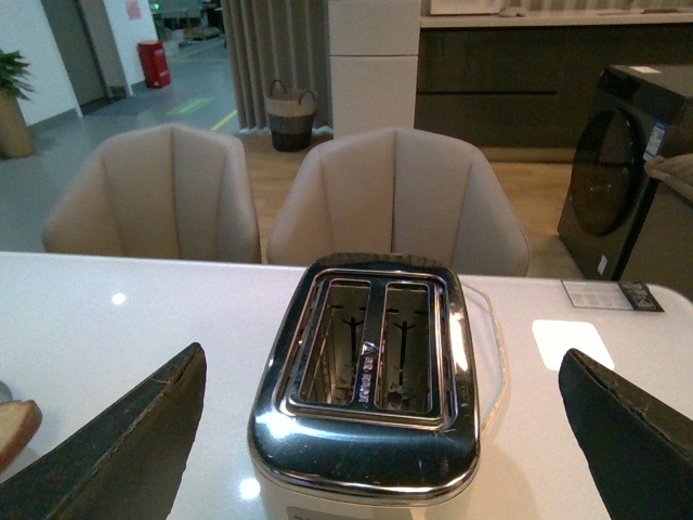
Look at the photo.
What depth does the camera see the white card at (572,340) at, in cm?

Approximately 60.5 centimeters

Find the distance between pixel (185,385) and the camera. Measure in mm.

Approximately 87 millimeters

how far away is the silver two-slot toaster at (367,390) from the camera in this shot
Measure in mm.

Approximately 296 millimeters

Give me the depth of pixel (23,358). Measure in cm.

Approximately 57.8 centimeters

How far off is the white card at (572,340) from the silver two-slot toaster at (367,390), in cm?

Approximately 43.4 centimeters

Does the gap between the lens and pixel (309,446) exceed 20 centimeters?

Yep

